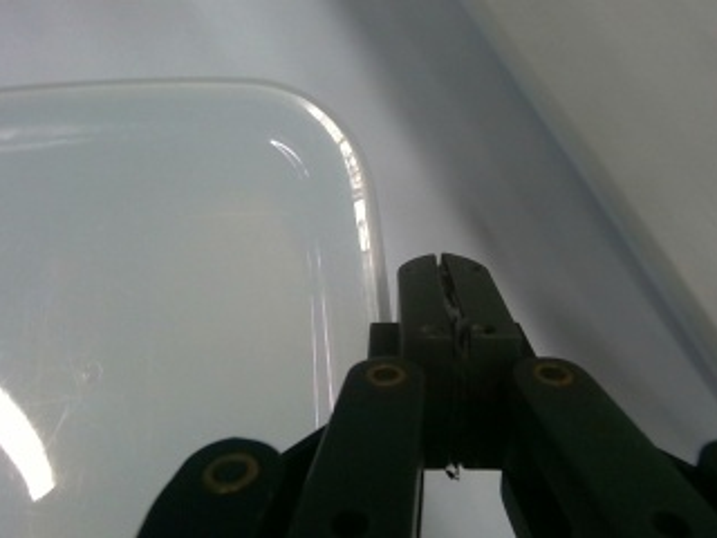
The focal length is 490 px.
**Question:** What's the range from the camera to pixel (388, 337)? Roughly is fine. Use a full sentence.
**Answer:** The depth of pixel (388, 337) is 0.09 meters.

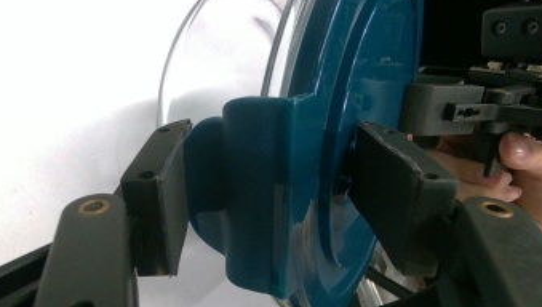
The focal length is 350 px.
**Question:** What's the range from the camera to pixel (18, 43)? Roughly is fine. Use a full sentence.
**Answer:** The depth of pixel (18, 43) is 0.13 meters.

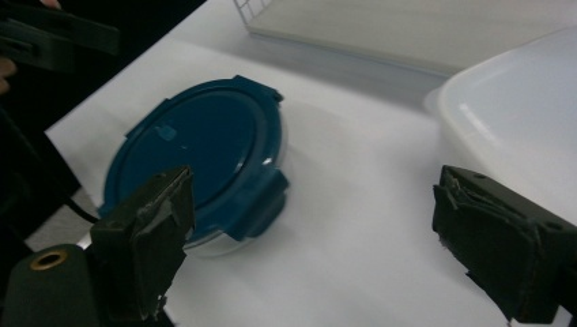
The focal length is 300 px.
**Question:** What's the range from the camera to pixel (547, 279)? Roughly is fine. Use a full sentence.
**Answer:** The depth of pixel (547, 279) is 0.06 meters.

